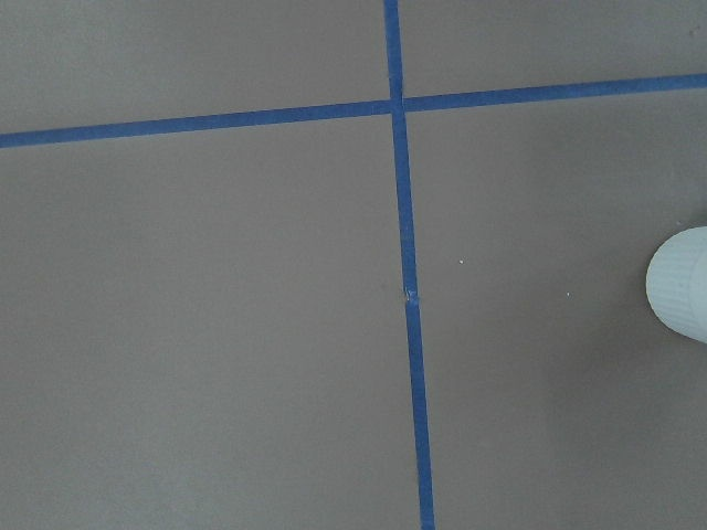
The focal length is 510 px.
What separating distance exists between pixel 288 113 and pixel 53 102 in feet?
0.568

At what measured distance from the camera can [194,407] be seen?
38.0 centimetres

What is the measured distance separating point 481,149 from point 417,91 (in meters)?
0.061

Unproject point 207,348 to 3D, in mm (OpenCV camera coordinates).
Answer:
(-108, 60, 377)

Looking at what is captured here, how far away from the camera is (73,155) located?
0.374 meters

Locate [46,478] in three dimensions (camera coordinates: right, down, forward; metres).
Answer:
(-0.232, 0.160, 0.387)

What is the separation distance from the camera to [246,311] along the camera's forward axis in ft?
1.229

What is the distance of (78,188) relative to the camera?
14.76 inches

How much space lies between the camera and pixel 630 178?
0.360 meters

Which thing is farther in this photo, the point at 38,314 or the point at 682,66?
the point at 38,314

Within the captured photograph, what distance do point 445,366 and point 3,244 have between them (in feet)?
1.108

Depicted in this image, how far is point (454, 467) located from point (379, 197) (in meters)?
0.204

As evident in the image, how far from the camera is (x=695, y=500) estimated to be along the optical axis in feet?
1.205

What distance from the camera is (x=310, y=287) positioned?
0.372m

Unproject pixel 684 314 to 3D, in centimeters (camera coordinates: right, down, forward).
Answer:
(20.8, 3.0, 32.2)

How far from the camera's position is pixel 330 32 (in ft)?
1.188

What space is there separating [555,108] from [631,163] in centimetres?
6.6

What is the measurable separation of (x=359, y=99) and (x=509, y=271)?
162mm

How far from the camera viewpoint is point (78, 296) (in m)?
0.379
